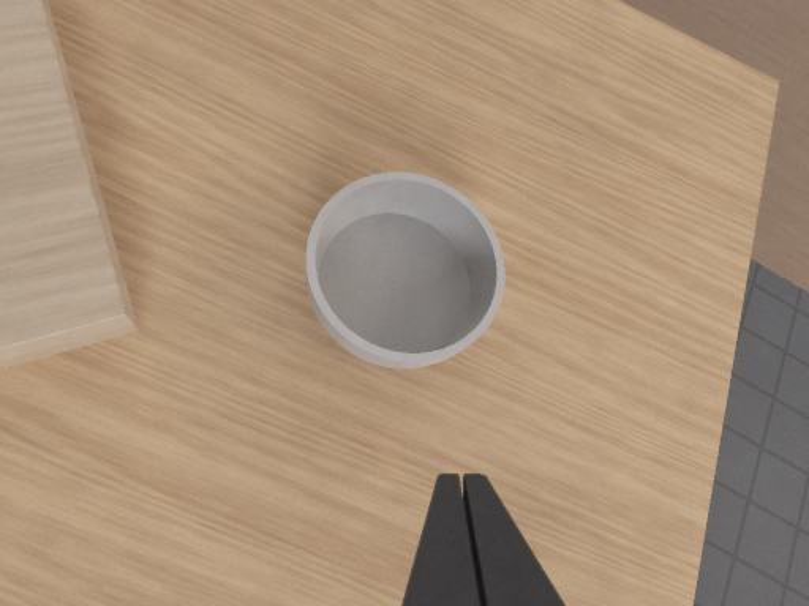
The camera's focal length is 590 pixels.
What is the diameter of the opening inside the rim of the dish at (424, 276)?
about 5.2cm
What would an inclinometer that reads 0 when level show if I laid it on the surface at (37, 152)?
about 0 deg
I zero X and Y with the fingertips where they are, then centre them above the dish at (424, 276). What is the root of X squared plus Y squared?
about 6.0cm
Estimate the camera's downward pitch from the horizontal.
about 68 deg
